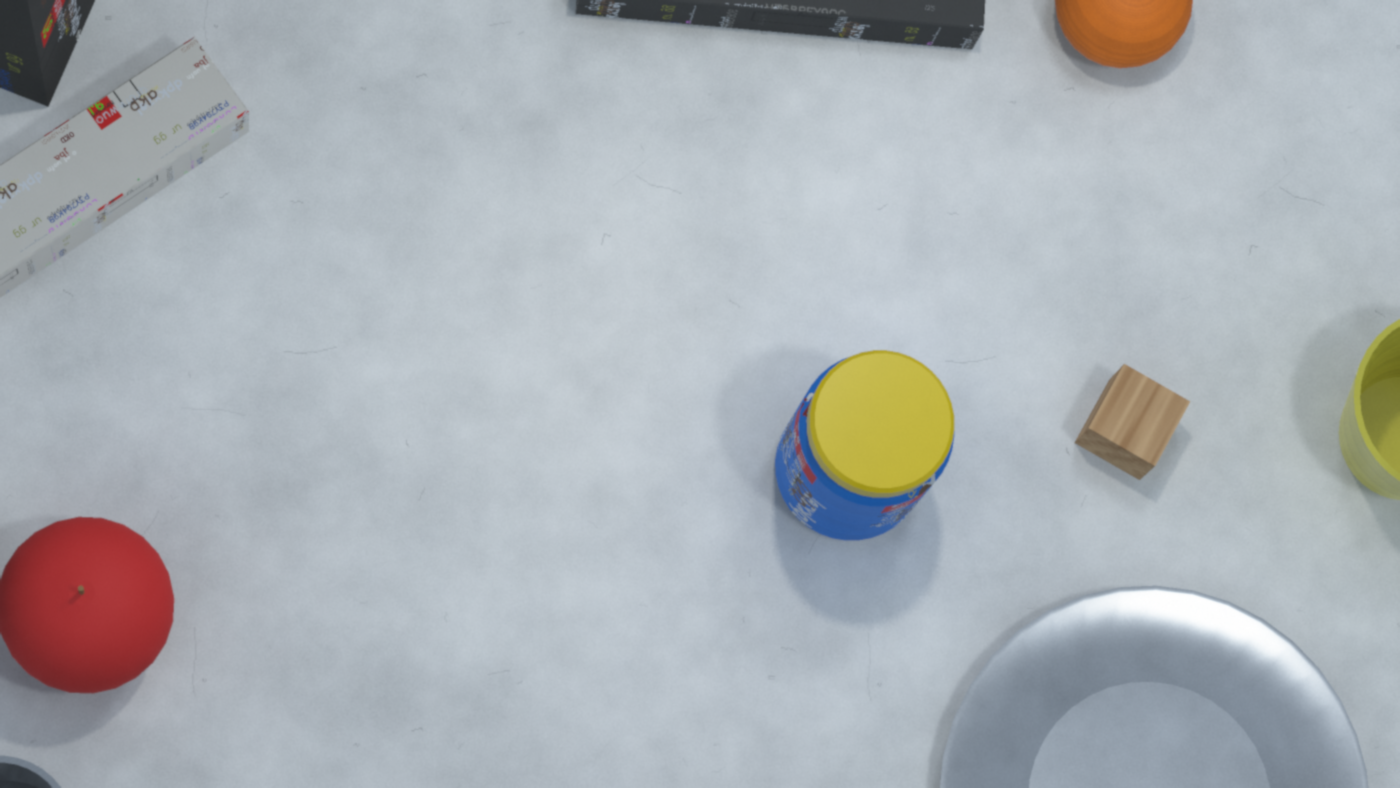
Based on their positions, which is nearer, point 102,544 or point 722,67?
point 102,544

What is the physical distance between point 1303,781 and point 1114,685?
0.098 m

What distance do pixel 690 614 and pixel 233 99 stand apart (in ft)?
1.048

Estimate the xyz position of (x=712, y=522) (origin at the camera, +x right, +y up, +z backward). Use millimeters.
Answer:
(6, -60, -1914)

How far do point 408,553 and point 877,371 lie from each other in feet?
0.796

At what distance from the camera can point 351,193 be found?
1929 mm

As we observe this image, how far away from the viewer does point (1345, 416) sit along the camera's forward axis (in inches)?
75.47

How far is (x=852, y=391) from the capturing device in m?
1.816

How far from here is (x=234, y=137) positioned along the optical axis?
6.303 ft

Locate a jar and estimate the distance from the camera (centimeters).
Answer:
[865,445], 181.1 centimeters

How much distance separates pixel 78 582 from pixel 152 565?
37 mm

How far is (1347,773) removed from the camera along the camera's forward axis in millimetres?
1904

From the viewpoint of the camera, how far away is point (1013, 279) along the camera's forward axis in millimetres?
1953

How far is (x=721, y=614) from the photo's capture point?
1.905 meters

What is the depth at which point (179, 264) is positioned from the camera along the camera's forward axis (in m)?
1.913

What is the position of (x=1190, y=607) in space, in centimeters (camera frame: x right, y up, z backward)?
(22.9, -10.0, -191.2)

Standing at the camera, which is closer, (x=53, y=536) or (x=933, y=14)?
(x=53, y=536)
